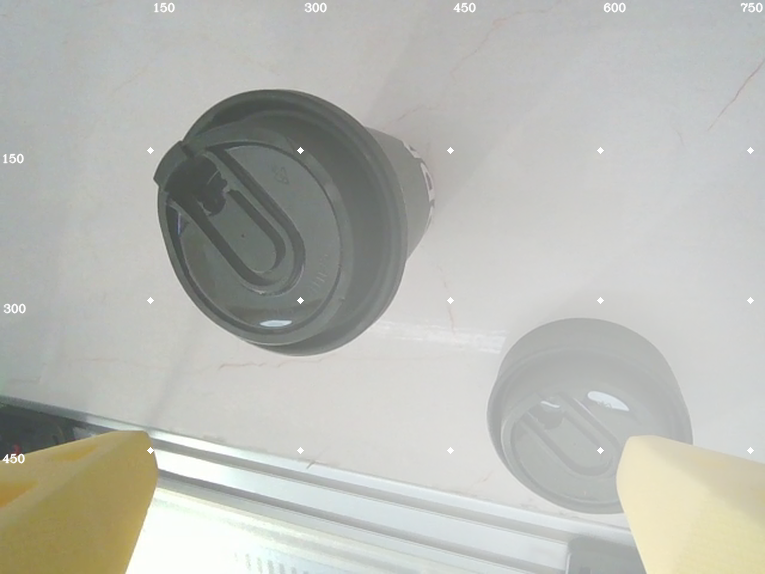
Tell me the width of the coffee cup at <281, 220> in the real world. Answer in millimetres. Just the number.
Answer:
81
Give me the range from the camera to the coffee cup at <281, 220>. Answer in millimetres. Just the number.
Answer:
140
